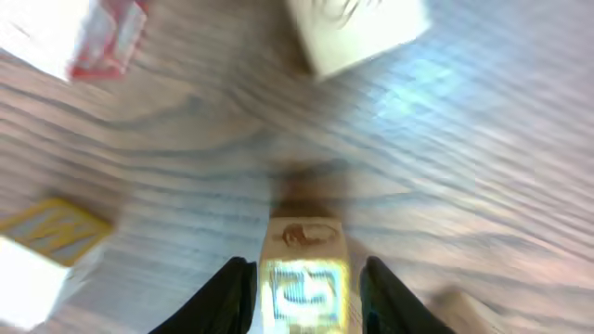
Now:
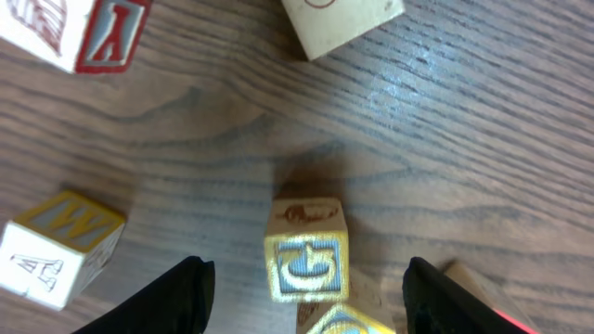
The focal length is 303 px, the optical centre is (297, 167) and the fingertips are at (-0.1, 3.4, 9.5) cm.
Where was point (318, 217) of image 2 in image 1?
[318, 240]
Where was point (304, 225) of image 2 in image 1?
[303, 249]
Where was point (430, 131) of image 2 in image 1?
[442, 154]
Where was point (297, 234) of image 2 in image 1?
[294, 259]
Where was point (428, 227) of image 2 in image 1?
[430, 253]
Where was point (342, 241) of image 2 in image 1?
[341, 269]
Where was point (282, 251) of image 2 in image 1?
[278, 275]
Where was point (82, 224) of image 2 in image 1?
[67, 235]
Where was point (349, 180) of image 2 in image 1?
[351, 200]
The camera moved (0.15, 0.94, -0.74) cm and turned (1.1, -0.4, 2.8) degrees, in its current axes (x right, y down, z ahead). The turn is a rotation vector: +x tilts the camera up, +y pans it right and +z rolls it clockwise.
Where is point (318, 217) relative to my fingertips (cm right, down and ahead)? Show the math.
In image 1: (318, 240)
Lens distortion: small
Without the rotation = (318, 240) rotated by (-1.1, 0.4, -2.8) degrees = (324, 245)
Disparity in y = 245 - 217 = 28 px
Pixels from centre = 245 - 167 = 78 px
Depth = (focal length · move down - pixels from centre · move ahead) / disparity = (303 · 0.94 - 78 · (-0.74)) / 28 = (284.82 - (-57.72)) / 28 = 342.54 / 28 = 12.2 cm
Right of the camera = (x - centre x) · depth / focal length = (318 - 297) · 12.2 / 303 = 0.8 cm
Down from the camera = (y - centre y) · depth / focal length = (217 - 167) · 12.2 / 303 = 2.0 cm
From the fingertips = (right, down, depth) - fingertips = (0.8, 2.0, 12.2) - (-0.1, 3.4, 9.5) = (0.9, -1.4, 2.7) cm
Would the fingertips close on that exact spot? no
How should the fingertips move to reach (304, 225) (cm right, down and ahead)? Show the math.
In image 1: (303, 249)
Lens distortion: small
Without the rotation = (303, 249) rotated by (-1.1, 0.4, -2.8) degrees = (309, 255)
Disparity in y = 255 - 225 = 30 px
Pixels from centre = 255 - 167 = 88 px
Depth = (focal length · move down - pixels from centre · move ahead) / disparity = (303 · 0.94 - 88 · (-0.74)) / 30 = (284.82 - (-65.12)) / 30 = 349.94 / 30 = 11.7 cm
Right of the camera = (x - centre x) · depth / focal length = (304 - 297) · 11.7 / 303 = 0.3 cm
Down from the camera = (y - centre y) · depth / focal length = (225 - 167) · 11.7 / 303 = 2.2 cm
From the fingertips = (right, down, depth) - fingertips = (0.3, 2.2, 11.7) - (-0.1, 3.4, 9.5) = (0.4, -1.2, 2.2) cm
Would the fingertips close on that exact spot? no
